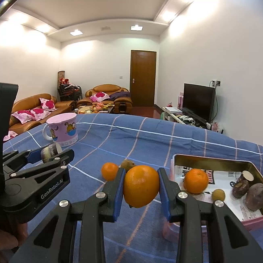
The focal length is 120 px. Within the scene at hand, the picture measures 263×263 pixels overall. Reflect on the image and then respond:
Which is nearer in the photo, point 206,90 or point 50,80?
point 206,90

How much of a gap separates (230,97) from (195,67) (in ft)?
3.203

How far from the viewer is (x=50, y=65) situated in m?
3.103

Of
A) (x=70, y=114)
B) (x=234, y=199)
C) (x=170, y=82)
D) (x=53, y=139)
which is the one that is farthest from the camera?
(x=170, y=82)

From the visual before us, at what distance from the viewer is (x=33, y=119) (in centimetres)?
179.0

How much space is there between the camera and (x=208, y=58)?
133.1 centimetres

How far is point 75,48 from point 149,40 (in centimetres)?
263.4

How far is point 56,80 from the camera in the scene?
3.586 metres

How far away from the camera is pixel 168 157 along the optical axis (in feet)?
0.910

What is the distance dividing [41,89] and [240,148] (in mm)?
4231

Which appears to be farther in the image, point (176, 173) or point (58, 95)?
point (58, 95)

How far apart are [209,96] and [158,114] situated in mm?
2359

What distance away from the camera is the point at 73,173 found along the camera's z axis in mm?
229

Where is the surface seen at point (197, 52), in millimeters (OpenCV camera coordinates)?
(1074, -1359, 1554)

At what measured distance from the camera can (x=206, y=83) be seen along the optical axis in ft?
4.903

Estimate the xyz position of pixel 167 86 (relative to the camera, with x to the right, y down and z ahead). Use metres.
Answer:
(0.972, -1.239, 3.153)

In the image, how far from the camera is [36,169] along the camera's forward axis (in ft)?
0.305
